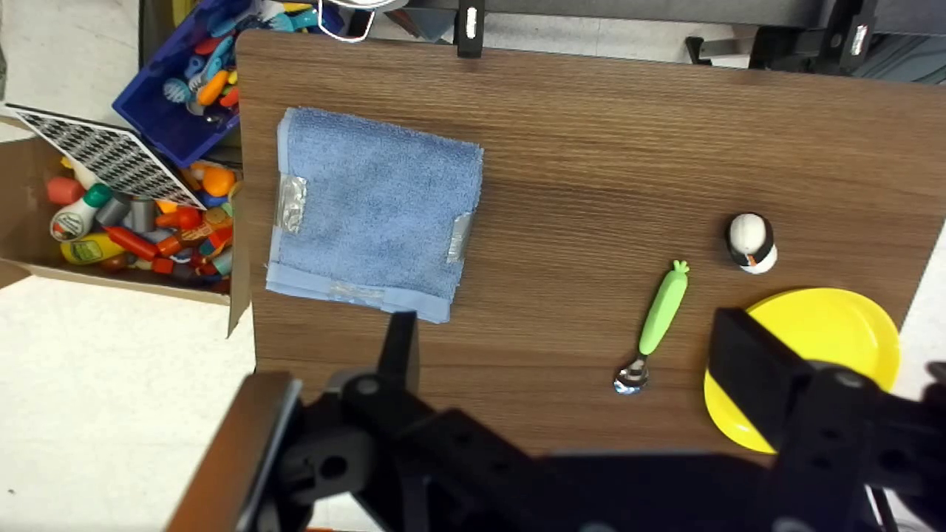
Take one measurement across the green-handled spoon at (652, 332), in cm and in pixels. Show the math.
Real size ≈ 15.1 cm
Endpoints: (623, 395), (687, 262)
Apparent size = sqrt((687 - 623)^2 + (395 - 262)^2) = 148 px
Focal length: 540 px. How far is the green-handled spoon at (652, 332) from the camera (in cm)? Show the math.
Depth = focal length * real size / apparent size = 540 * 15.1 / 148 = 55.1 cm
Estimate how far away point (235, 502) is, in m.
0.08
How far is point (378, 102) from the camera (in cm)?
45.2
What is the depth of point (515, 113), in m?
0.46
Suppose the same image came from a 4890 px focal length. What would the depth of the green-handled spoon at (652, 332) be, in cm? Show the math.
Depth = focal length * real size / apparent size = 4890 * 15.1 / 148 = 498.9 cm
